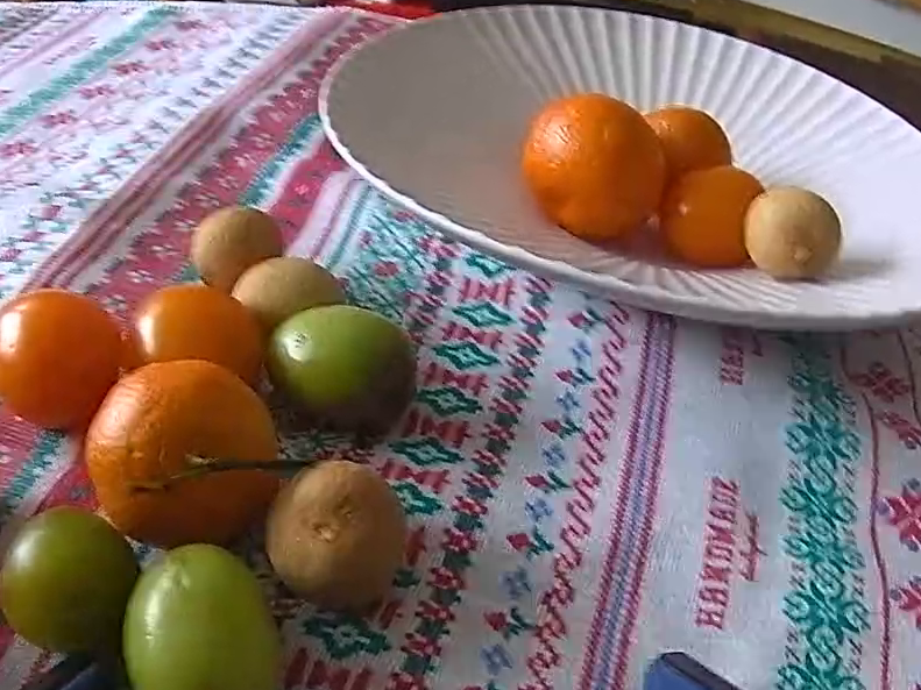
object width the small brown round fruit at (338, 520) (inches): 1
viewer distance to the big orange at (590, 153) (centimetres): 22
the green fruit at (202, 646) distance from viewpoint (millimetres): 137
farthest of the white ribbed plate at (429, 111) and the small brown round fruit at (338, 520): white ribbed plate
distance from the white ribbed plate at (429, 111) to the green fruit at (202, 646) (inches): 8
